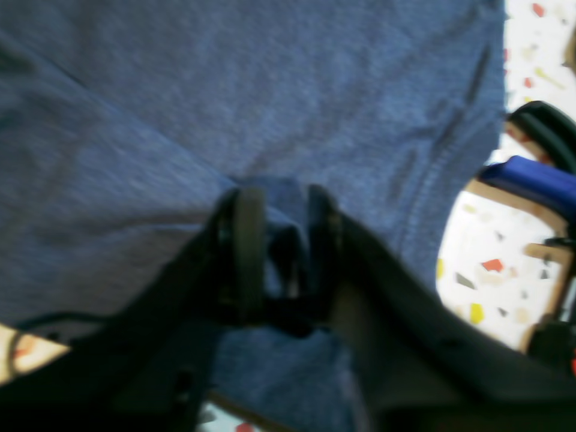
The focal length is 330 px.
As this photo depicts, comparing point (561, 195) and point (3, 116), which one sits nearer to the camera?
point (3, 116)

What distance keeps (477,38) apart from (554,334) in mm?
207

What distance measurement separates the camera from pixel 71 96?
137mm

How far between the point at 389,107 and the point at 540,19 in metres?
0.175

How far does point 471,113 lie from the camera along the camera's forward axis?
0.226 meters

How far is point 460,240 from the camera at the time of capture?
0.698ft

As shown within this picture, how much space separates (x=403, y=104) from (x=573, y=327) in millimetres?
172

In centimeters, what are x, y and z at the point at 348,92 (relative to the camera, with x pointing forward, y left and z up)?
(20.3, -3.7, 7.6)

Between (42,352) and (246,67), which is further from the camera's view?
(246,67)

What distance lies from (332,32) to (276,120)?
72mm

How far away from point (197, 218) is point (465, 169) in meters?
0.177

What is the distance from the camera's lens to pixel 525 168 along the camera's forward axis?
210 mm

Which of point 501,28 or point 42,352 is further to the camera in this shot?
point 501,28

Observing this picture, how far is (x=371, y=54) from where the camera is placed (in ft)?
0.696

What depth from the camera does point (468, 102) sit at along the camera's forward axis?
228 millimetres

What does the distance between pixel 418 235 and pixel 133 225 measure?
0.520ft

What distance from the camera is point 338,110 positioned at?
199 millimetres

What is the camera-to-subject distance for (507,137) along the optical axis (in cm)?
23.6

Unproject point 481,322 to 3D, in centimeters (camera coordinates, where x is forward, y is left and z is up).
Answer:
(20.7, -12.1, -6.7)

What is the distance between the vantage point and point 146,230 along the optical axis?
0.139m

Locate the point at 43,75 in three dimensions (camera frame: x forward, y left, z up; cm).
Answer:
(13.5, 10.2, 5.9)
